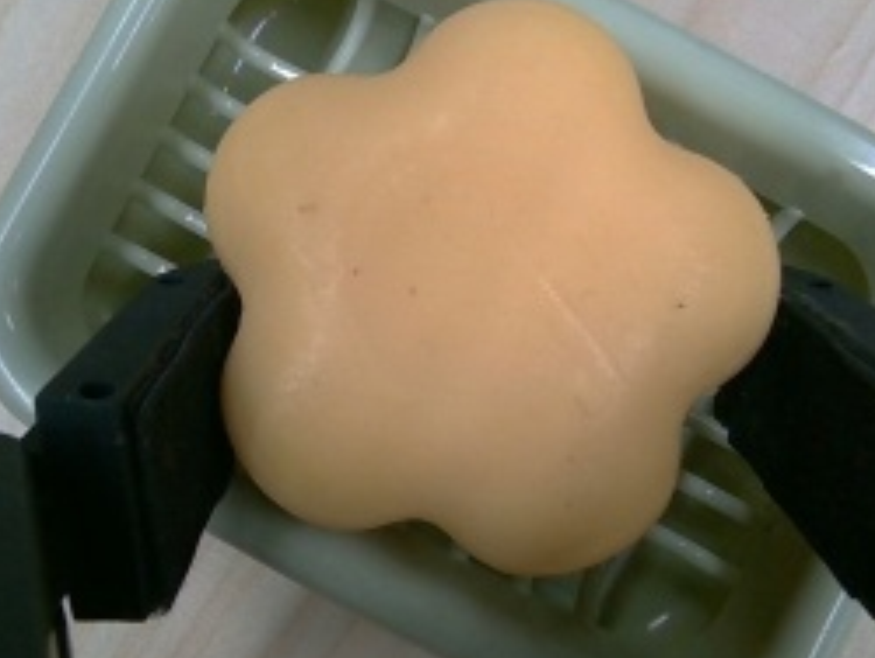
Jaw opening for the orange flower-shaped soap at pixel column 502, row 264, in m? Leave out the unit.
0.060

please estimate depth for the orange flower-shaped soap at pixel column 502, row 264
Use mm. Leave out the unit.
76

